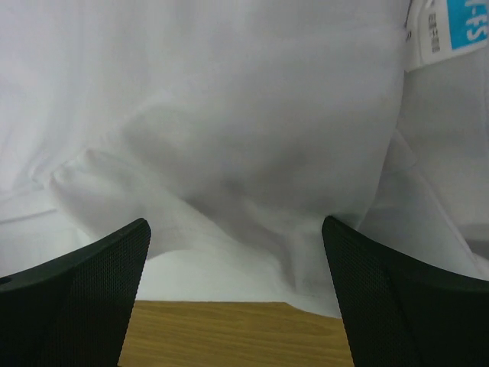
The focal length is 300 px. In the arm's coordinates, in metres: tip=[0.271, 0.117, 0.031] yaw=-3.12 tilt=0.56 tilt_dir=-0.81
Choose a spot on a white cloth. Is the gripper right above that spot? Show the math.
White cloth: pixel (230, 122)
Spot straight below the gripper: (246, 209)
Error right in the picture: about -0.007 m
Error up in the picture: about 0.048 m
Picture right, in the arm's axes = (cos(yaw), sin(yaw)) = (cos(-3.12), sin(-3.12)) = (-1.000, -0.022)
Picture up, in the arm's axes = (-sin(yaw), cos(yaw)) = (0.022, -1.000)
Move = error right * picture right + error up * picture up = -0.007 * (-1.000, -0.022) + 0.048 * (0.022, -1.000) = (0.008, -0.048) m
Goal = tip + move = (0.271, 0.117) + (0.008, -0.048) = (0.279, 0.069) m
Distance to move = sqrt(0.008^2 + (-0.048)^2) = 0.049 m
Lined up (within 0.02 m)? 0.049 >= 0.02, so no
